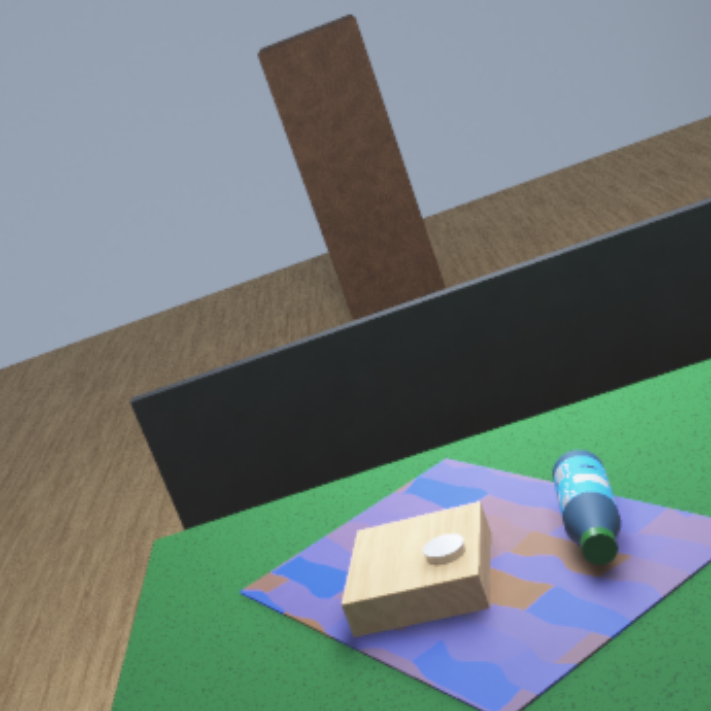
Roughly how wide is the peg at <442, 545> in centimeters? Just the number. 3.8
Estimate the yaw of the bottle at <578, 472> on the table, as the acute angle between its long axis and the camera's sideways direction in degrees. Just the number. 87
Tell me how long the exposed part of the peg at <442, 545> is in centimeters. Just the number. 0.9
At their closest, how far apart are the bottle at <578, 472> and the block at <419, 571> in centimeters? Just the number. 7.1
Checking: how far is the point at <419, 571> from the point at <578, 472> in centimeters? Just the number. 17.9
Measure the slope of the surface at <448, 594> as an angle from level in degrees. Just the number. 90
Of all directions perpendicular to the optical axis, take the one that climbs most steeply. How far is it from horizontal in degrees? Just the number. 73
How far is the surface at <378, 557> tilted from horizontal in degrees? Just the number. 0
